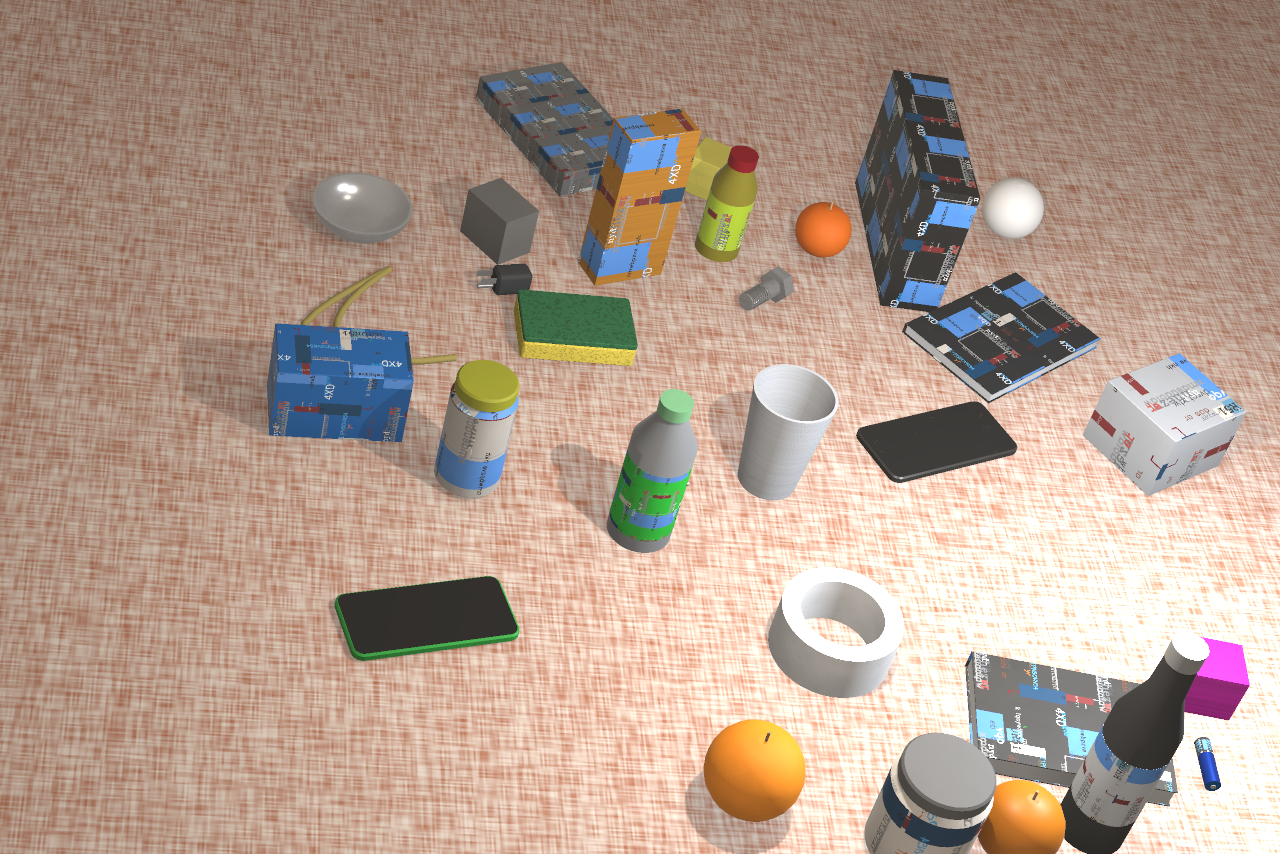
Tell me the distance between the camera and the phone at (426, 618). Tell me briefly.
1.92 meters, roughly.
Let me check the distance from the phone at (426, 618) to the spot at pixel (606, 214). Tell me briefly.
It comes to 0.53 meters.
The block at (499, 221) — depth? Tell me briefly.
It's 2.27 meters away.
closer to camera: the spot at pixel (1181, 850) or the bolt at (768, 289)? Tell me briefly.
The spot at pixel (1181, 850).
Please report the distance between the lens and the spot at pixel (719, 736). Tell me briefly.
I'd say 1.82 meters.
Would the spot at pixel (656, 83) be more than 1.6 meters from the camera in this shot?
Yes.
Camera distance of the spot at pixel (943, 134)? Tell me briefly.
The depth is 2.37 meters.
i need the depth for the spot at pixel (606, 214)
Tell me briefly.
Estimated at 2.26 meters.
